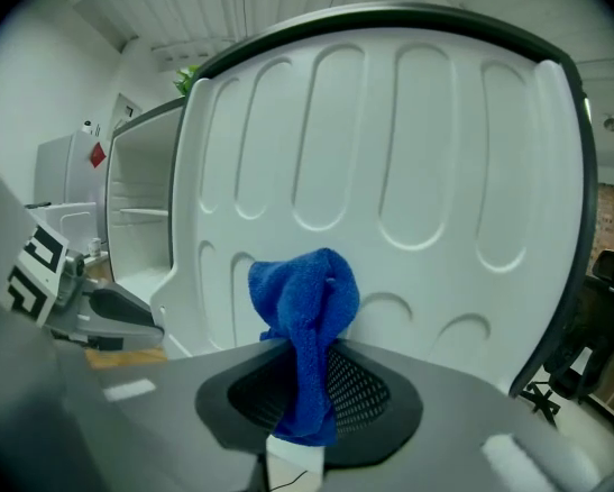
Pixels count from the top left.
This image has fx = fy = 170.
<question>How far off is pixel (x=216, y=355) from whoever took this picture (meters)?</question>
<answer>0.067</answer>
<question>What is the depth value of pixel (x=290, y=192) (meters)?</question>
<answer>0.121</answer>
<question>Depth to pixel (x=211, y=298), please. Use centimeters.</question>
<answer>18.2</answer>
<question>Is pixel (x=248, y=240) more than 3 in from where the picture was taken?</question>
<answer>Yes.</answer>
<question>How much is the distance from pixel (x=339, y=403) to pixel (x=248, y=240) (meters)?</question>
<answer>0.136</answer>
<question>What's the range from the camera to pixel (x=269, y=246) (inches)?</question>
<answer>5.3</answer>
